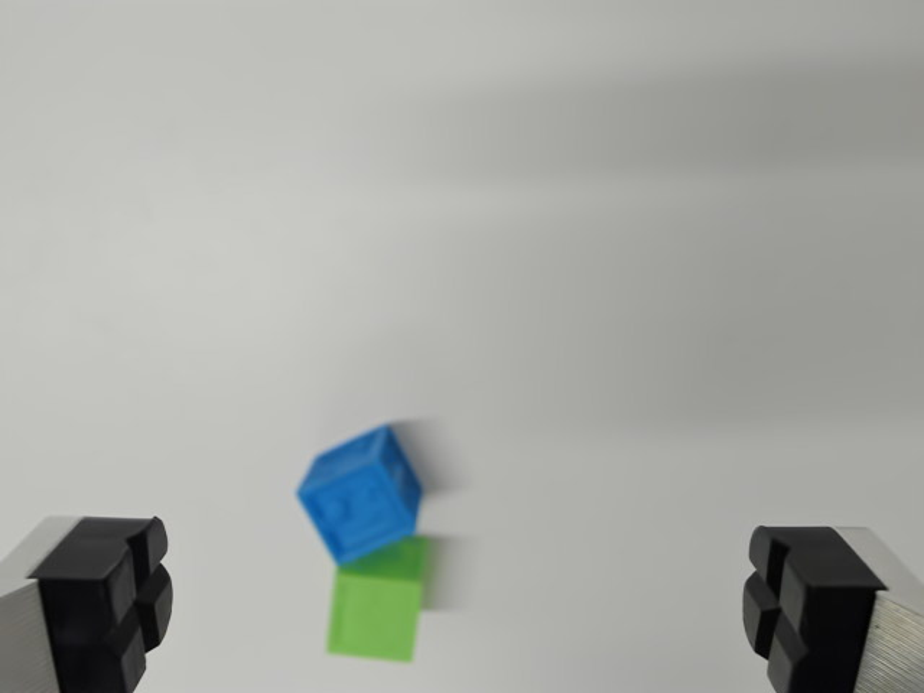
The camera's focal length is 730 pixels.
### Measure the width of the blue cube at 361,487 from the image.
Looks like 6.7 centimeters.

### Give me the range from the camera to the green cube at 380,588.
I'd say 44.0 centimeters.

